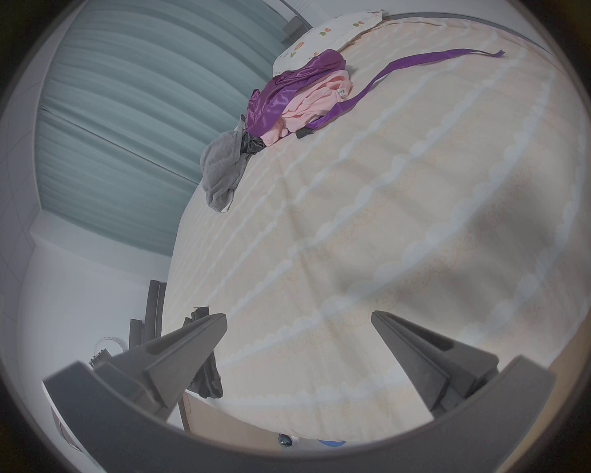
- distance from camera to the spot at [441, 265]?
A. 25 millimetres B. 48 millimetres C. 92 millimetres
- C. 92 millimetres
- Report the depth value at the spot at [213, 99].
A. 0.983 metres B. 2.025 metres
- A. 0.983 metres
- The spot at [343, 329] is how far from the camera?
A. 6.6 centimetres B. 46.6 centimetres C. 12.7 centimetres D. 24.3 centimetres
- C. 12.7 centimetres
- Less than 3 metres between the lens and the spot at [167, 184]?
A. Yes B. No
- A. Yes
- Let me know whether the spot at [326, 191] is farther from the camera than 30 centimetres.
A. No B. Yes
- A. No
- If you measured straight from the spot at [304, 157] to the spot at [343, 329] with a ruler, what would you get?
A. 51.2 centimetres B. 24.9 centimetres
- B. 24.9 centimetres
